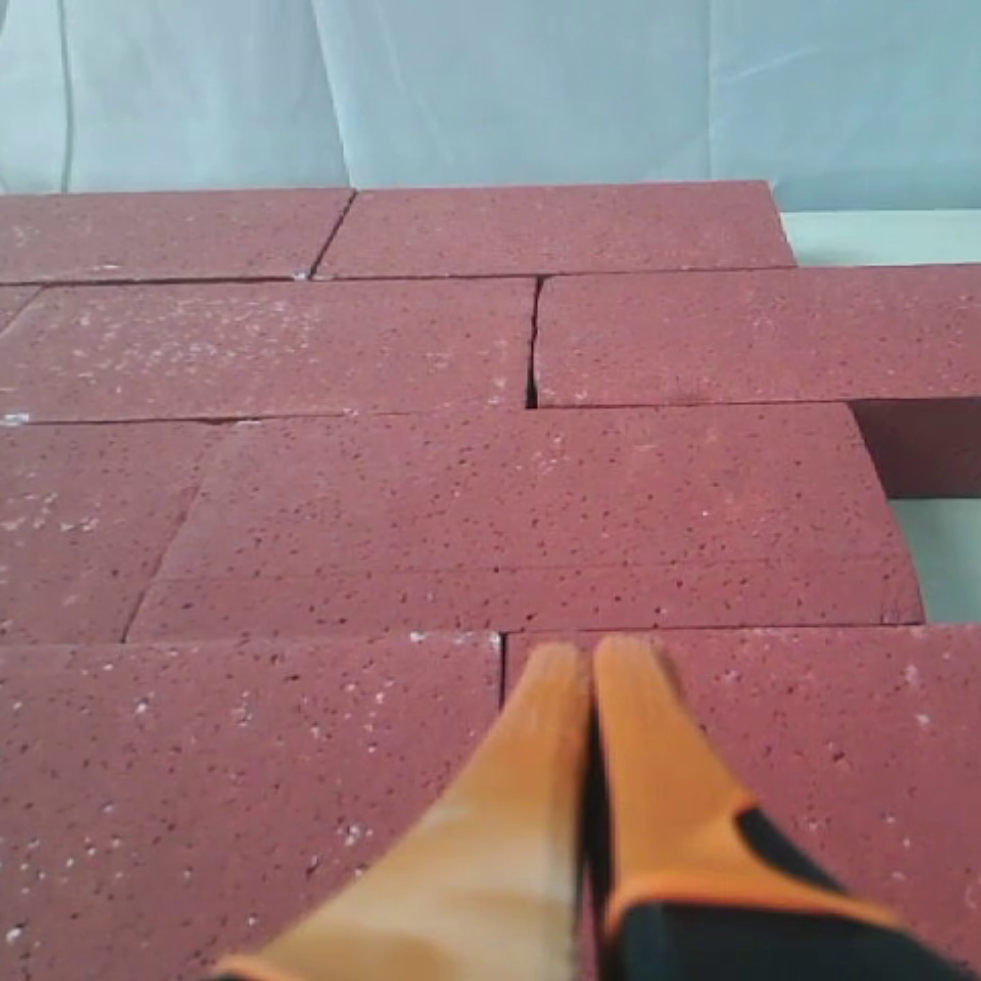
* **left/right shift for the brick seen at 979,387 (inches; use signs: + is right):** +6.0
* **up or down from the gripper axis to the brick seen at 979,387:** down
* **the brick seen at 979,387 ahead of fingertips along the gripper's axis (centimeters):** 27.9
